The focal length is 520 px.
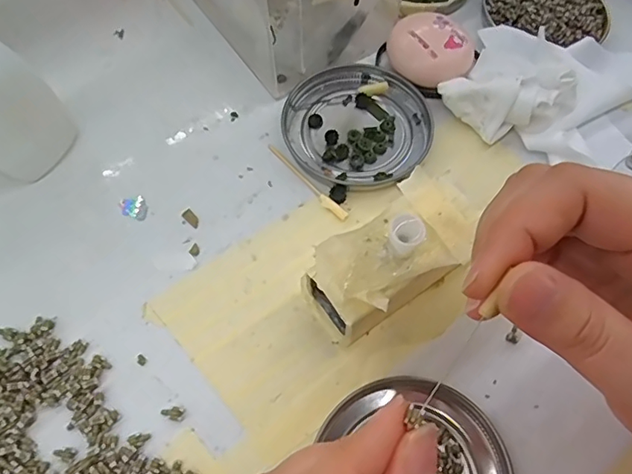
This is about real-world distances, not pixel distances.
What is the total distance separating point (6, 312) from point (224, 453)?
0.383ft

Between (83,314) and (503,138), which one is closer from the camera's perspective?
(83,314)

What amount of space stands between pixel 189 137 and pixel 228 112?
1.01 inches

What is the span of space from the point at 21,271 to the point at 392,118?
0.654 ft

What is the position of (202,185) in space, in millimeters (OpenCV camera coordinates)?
(-58, -26, 271)

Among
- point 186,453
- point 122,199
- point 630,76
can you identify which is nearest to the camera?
point 186,453

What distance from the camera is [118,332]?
0.777ft

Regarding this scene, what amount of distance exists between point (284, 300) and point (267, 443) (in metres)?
0.062

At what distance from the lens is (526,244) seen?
139 mm

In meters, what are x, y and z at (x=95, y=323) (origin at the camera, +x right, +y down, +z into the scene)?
(-0.098, 0.038, 0.239)

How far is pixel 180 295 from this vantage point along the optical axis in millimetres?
245

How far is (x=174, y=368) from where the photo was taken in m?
0.230

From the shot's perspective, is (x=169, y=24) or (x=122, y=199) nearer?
(x=122, y=199)

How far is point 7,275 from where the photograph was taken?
0.251 m

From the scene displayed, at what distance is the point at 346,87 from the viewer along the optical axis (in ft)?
0.981

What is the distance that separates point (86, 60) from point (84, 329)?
0.159 meters

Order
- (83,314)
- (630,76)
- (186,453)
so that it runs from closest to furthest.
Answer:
1. (186,453)
2. (83,314)
3. (630,76)

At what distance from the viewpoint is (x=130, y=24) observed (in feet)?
1.053

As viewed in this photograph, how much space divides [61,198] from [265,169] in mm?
101

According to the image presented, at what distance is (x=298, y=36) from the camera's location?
0.876 ft

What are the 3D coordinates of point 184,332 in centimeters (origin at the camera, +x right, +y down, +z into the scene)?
(-5.8, 4.2, 23.8)

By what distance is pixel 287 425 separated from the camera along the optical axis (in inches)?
8.58

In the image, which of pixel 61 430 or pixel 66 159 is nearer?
pixel 61 430
